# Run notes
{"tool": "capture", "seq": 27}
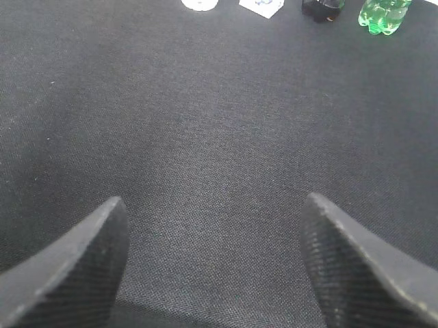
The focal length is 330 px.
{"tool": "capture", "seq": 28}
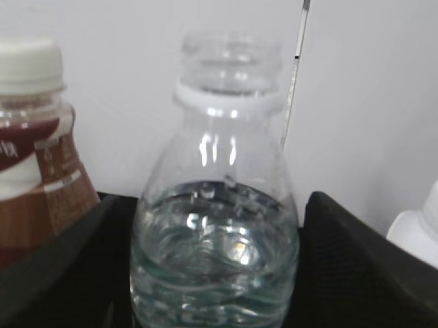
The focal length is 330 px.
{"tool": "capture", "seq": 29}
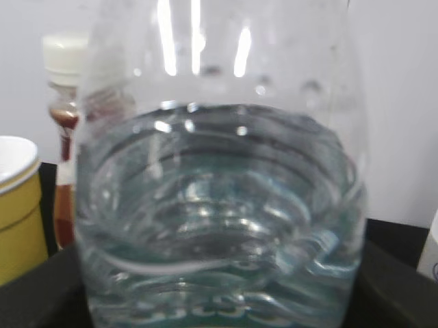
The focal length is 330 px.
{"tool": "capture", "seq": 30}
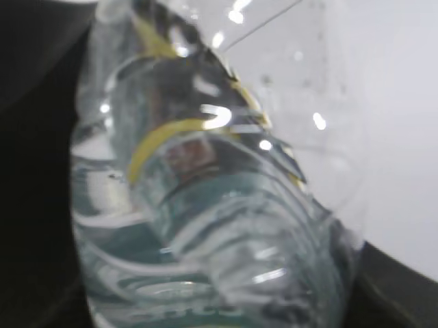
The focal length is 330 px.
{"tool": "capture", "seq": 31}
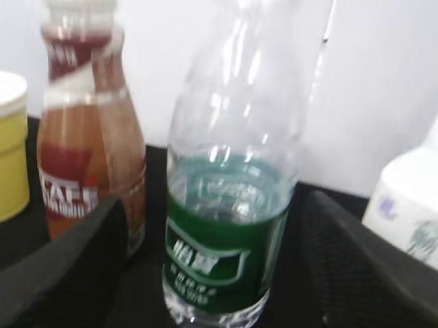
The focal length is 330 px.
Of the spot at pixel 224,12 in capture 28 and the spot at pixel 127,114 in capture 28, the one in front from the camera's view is the spot at pixel 224,12 in capture 28.
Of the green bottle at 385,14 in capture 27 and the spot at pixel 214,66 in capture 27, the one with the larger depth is the green bottle at 385,14 in capture 27.
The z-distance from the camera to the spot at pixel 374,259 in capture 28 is 7.8 centimetres.
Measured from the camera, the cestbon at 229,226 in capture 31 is 13.2 centimetres away.
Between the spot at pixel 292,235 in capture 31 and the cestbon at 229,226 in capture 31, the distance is 12.7 centimetres.
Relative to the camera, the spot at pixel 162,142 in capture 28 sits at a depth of 29.7 centimetres.
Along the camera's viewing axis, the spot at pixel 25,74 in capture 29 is 33.3 centimetres out.
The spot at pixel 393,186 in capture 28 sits 27.7 centimetres from the camera.
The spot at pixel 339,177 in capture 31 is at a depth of 31.2 centimetres.
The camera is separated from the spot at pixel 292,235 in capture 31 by 24.5 centimetres.
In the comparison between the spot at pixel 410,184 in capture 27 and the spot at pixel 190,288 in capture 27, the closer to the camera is the spot at pixel 190,288 in capture 27.
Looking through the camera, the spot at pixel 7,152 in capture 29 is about 20.3 centimetres away.
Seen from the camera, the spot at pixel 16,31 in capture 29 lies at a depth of 31.5 centimetres.
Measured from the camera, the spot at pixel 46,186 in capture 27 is 29.2 centimetres away.
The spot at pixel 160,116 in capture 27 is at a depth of 35.4 centimetres.
